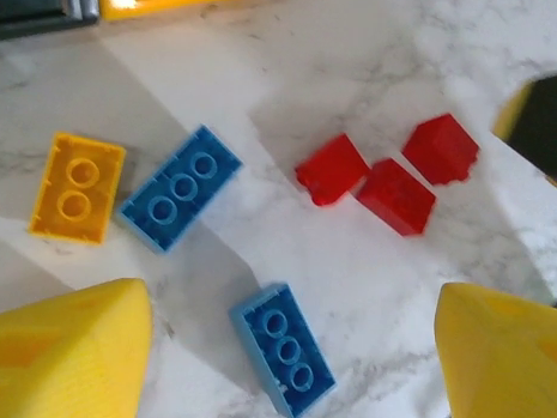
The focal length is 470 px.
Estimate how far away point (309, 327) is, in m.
0.28
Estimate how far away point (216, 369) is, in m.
0.25
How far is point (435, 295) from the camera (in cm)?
33.1
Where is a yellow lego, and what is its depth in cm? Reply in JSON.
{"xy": [82, 174], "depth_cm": 21.9}
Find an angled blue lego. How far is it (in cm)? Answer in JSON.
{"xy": [292, 370], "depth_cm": 24.5}
